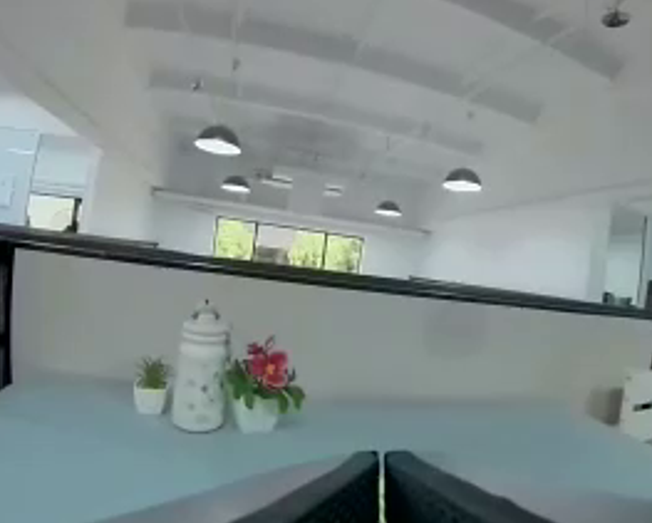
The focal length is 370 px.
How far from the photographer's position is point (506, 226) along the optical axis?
5.108 metres

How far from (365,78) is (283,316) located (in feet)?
14.304

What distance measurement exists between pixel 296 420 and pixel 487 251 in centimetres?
544.9

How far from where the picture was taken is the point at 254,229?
599.6 centimetres

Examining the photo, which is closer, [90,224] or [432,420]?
[432,420]

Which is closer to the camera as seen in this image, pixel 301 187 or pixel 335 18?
pixel 335 18

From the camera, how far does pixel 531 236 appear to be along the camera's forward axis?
15.221 ft

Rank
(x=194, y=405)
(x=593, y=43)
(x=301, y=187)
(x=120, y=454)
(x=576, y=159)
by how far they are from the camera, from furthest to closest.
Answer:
(x=301, y=187) > (x=576, y=159) > (x=593, y=43) > (x=194, y=405) > (x=120, y=454)

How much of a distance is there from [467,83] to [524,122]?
3.421 feet

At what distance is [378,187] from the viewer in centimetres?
618.7

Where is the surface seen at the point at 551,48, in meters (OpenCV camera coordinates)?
(2.207, -2.179, 3.052)

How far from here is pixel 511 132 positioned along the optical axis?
4.920 metres

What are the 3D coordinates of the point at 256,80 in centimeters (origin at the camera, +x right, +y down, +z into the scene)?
(-96.5, -243.2, 477.0)

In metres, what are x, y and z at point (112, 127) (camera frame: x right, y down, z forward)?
(-2.622, -1.627, 4.191)

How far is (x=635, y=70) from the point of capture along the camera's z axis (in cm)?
304.0

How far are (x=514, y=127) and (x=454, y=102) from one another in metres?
1.030

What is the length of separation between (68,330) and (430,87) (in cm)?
458.8

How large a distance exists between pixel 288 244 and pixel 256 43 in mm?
3013

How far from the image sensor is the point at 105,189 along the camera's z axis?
4618 millimetres

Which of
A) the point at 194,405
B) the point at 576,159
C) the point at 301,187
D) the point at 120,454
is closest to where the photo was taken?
the point at 120,454

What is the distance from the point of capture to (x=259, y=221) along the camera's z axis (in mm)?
5943

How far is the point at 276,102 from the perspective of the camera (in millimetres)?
5024

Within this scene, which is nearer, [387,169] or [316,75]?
[316,75]
